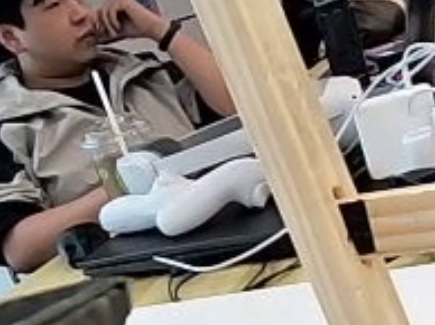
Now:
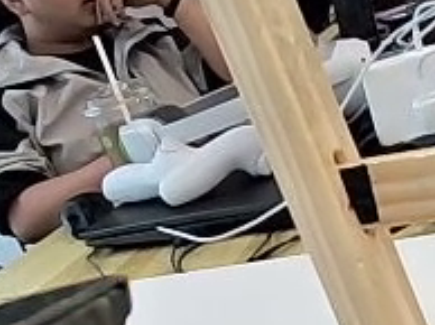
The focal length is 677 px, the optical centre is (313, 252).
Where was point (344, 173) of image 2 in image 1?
[342, 208]
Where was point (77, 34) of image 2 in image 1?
[73, 69]
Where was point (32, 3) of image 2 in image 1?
[28, 41]
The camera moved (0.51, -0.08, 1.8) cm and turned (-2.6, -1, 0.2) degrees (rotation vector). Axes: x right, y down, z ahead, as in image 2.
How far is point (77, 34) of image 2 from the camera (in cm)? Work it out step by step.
Match in image 1: (73, 69)
Lens distortion: small
With the camera's turn undone = (73, 69) rotated by (2.6, 1, -0.2) degrees = (82, 38)
Disparity in x = 82 − 77 = 5 px, too small to triangulate
Estimated depth ≈ 120.5 cm
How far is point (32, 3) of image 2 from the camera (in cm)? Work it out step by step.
Match in image 1: (28, 41)
Lens distortion: small
With the camera's turn undone = (28, 41) rotated by (2.6, 1, -0.2) degrees = (37, 9)
Disparity in y = 9 − 3 = 6 px, too small to triangulate
Estimated depth ≈ 115.5 cm
